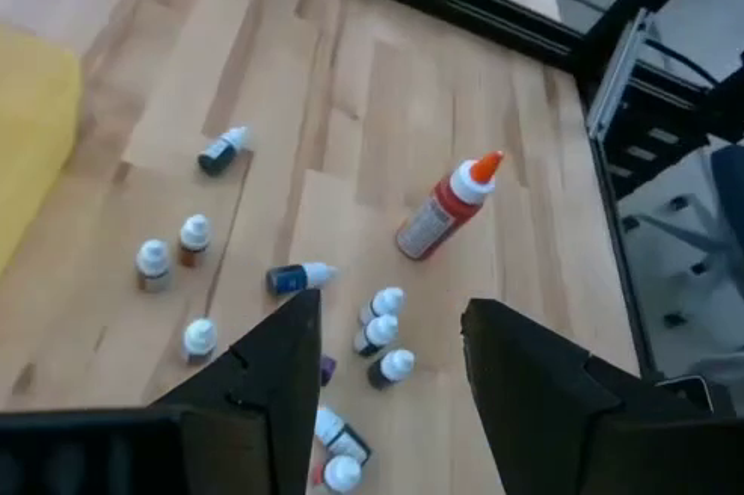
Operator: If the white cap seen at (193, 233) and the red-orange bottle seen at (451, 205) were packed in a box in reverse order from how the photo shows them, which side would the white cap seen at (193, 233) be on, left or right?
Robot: right
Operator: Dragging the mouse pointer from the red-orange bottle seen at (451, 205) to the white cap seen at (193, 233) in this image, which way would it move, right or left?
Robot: left
